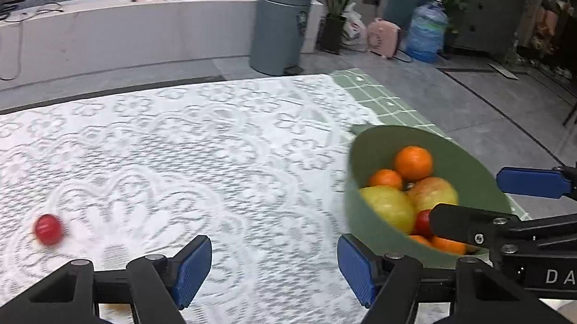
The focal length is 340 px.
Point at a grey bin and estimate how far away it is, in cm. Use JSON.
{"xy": [280, 29], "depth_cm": 146.5}
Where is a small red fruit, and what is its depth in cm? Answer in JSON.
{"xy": [48, 228], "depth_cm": 26.8}
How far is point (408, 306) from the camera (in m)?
0.072
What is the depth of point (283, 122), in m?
0.509
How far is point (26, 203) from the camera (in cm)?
30.8
